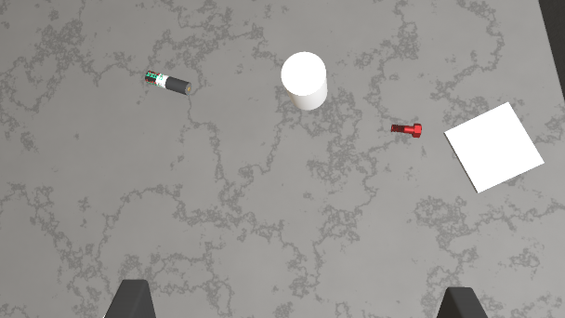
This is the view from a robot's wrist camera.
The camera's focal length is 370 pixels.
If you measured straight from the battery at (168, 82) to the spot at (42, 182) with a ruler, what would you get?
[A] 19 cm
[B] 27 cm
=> A
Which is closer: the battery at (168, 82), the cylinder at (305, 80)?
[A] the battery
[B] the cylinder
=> B
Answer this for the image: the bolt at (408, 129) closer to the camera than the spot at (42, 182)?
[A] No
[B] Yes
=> B
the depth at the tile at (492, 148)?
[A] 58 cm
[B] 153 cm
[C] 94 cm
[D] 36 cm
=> D
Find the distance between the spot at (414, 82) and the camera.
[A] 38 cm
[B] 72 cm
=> A
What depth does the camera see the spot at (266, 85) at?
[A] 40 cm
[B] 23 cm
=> A
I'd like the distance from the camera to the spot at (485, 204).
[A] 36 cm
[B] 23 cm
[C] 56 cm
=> A
